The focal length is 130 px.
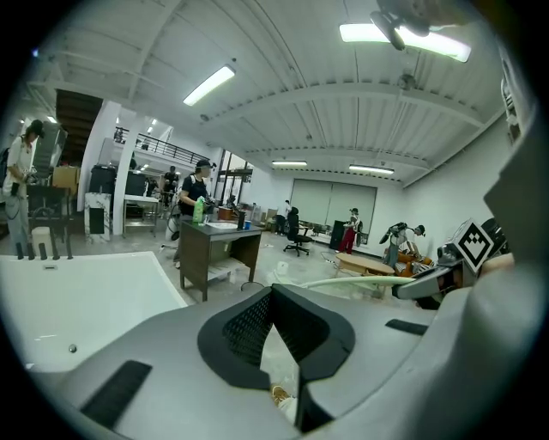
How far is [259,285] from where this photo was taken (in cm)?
118.3

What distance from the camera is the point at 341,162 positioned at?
3.72 m

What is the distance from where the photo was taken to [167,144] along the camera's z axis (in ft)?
17.61

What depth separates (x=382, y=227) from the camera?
13.169 ft

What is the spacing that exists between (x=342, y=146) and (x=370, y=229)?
3.25 metres

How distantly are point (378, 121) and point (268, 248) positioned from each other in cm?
352.2

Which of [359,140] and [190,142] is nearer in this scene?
[359,140]

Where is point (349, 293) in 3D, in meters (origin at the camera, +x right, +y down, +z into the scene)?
(1.132, 1.105, 1.651)

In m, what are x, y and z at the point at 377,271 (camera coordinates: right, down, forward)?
(1.504, 0.752, 1.525)

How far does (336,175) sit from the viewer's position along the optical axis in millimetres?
4683

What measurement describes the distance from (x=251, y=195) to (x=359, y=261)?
5.33 metres

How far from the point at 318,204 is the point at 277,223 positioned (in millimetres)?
1857

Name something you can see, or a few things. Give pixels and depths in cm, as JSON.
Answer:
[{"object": "dark table", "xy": [206, 241], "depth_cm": 89.6}, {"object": "high roof", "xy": [282, 119], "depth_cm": 227.5}]

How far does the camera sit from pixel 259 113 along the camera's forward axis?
2.17m

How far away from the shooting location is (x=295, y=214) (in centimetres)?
341.5

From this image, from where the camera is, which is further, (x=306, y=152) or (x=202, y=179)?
(x=306, y=152)

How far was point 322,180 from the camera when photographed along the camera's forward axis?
16.428 feet

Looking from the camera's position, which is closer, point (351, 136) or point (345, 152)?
point (351, 136)
